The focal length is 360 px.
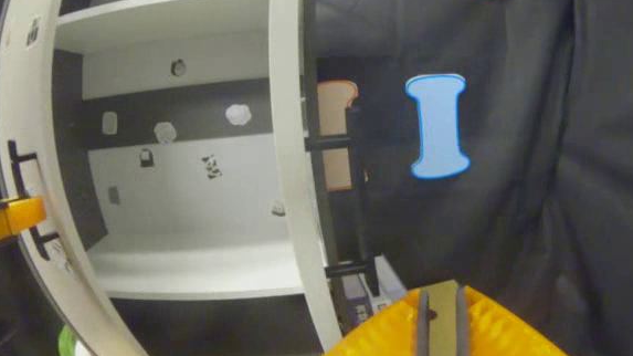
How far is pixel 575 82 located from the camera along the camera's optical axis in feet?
2.809

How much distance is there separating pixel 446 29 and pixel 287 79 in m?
0.931

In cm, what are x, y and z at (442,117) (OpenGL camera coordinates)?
(36.6, 20.2, -97.8)

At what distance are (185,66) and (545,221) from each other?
1.289 meters

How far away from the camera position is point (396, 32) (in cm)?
92.4

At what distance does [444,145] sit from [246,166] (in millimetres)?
594

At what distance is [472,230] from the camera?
107.1cm

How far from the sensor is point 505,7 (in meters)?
0.871

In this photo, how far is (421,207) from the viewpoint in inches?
42.31

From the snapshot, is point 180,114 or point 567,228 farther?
point 567,228

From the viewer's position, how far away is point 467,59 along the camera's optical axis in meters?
0.924

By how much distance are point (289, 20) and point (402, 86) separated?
2.808 ft

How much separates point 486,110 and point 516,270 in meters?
0.755

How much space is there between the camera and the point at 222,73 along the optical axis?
686mm

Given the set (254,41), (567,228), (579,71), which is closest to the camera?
(254,41)

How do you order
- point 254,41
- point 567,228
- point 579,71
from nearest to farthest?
point 254,41 < point 579,71 < point 567,228

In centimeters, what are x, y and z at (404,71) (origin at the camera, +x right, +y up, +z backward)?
(24.4, 35.0, -95.6)

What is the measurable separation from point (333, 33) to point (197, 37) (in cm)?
42.9

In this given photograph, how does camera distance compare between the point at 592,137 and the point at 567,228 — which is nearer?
the point at 592,137

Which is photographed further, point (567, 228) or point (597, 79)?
point (567, 228)

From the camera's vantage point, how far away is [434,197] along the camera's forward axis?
1.062 m

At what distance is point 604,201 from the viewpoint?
0.784 meters

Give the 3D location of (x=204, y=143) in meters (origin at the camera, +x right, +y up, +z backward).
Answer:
(-0.242, 0.076, -0.729)
